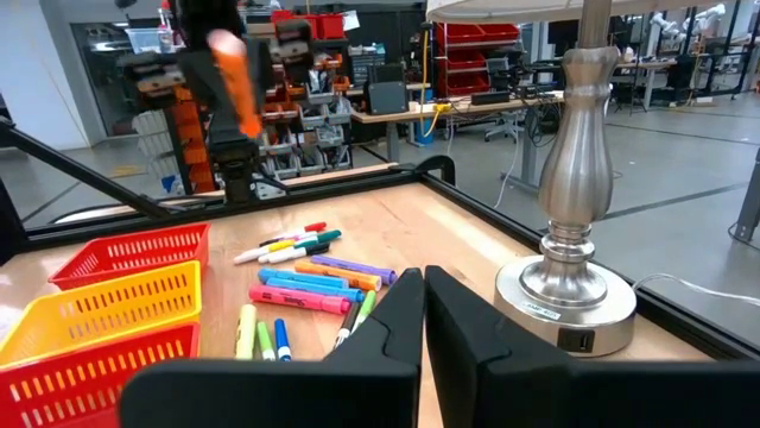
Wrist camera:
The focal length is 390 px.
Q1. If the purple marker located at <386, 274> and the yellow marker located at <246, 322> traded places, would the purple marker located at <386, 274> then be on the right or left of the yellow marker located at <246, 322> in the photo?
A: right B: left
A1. B

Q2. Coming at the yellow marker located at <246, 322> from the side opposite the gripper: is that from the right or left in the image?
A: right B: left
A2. B

